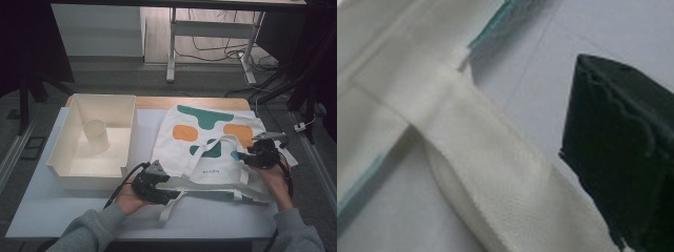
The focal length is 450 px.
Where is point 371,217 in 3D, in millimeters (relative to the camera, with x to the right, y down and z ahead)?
(-44, 30, 140)

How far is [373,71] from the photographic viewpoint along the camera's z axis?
15.0 centimetres

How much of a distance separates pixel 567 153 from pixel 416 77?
61 millimetres

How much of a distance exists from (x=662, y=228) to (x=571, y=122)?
35 mm

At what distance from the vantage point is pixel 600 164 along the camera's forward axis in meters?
0.105

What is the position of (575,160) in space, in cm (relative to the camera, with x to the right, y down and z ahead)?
(1.6, 0.8, 11.5)

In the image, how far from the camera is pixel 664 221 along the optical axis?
90 mm

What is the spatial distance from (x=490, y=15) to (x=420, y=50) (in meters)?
0.032

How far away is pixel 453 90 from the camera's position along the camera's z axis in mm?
150

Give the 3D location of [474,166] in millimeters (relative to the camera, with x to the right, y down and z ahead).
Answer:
(-10, 12, 139)

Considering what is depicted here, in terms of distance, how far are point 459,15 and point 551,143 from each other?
6.0 cm

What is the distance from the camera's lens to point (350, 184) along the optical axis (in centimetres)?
13.3

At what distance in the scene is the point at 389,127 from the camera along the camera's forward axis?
0.471ft

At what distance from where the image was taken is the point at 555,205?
5.01 inches

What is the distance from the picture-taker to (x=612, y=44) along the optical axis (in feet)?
0.709

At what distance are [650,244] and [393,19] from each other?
0.111 meters

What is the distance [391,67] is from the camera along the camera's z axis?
15.2cm

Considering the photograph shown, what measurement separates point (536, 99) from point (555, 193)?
0.064 meters
